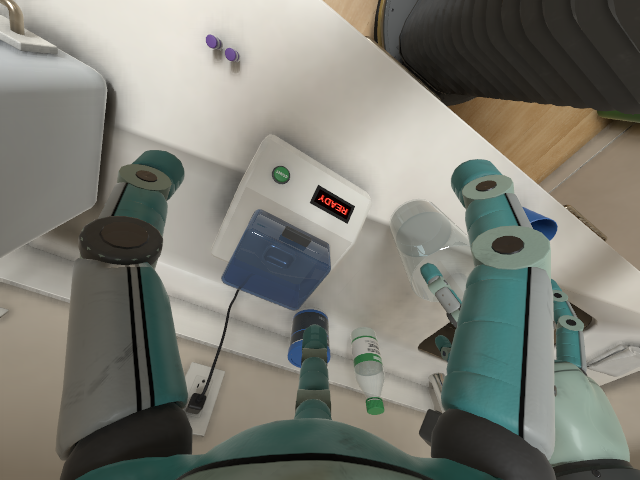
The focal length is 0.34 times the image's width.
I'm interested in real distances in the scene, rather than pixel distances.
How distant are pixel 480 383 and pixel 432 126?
0.418 m

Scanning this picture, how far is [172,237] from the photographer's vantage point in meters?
0.496

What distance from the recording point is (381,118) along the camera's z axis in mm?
371

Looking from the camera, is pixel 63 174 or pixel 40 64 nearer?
pixel 40 64

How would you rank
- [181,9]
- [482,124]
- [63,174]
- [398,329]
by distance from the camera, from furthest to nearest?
[482,124], [398,329], [63,174], [181,9]

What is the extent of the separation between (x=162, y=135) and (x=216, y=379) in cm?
49.4

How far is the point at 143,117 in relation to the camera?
14.62 inches

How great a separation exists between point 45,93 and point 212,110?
175 mm

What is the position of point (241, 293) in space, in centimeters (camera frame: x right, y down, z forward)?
(-19.4, 13.2, 58.8)

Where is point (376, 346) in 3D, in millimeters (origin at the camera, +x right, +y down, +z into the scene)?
(146, 275, 616)

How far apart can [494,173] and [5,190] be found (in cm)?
45.9

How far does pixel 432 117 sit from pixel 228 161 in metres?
0.339

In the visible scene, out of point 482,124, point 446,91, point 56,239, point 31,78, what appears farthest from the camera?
point 482,124

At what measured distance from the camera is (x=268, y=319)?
2.110ft

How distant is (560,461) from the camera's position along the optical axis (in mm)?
162

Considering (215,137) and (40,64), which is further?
(215,137)

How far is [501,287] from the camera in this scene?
2.29 inches

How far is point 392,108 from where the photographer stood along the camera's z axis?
36.4 cm

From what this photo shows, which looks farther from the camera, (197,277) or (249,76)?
(197,277)

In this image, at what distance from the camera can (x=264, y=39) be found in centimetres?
31.9

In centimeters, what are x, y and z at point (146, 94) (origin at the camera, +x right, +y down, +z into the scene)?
(-25.8, -21.6, 35.4)

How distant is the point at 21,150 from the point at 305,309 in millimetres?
531

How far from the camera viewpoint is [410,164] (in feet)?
1.349
